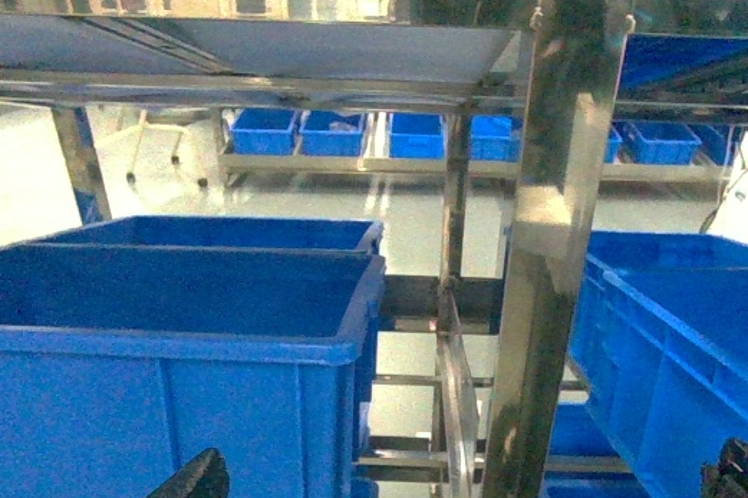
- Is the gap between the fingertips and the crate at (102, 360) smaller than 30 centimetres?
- no
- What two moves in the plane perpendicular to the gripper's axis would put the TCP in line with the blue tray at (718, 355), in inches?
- 7.9 inches to the right, 5.8 inches down
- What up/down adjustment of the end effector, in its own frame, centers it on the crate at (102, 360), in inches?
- 6.0 inches down
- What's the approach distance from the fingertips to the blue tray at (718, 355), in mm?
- about 267 millimetres
